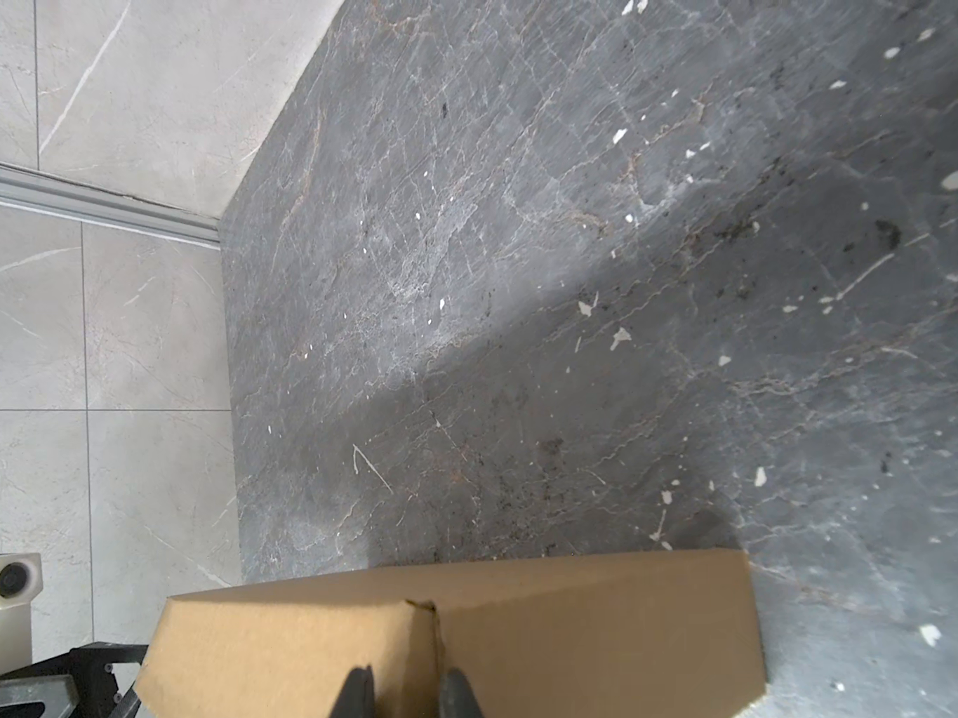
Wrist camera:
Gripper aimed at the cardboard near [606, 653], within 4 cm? No.
